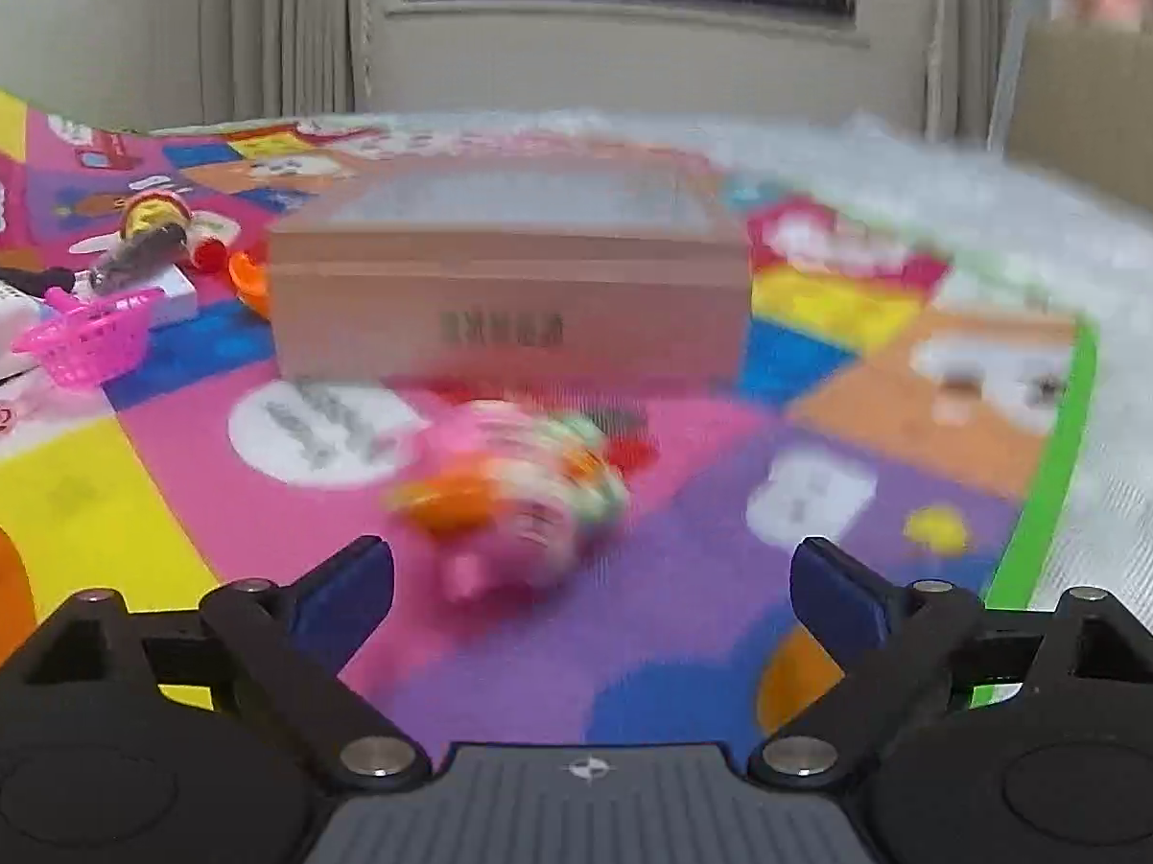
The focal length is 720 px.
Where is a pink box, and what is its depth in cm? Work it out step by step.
Position in the image: (522, 271)
Opposite edges: (269, 265), (751, 274)
Span in pixels = √((751 − 269)² + (274 − 265)²) = 482 px
Real span ≈ 18.5 cm
Distance from the camera = focal length × real span ÷ span in pixels = 720 × 18.5 ÷ 482 = 27.6 cm
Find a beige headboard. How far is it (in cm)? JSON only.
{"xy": [1141, 120], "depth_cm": 88.0}
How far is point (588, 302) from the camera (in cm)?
26.8
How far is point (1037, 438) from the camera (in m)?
0.249
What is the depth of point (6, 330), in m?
0.268
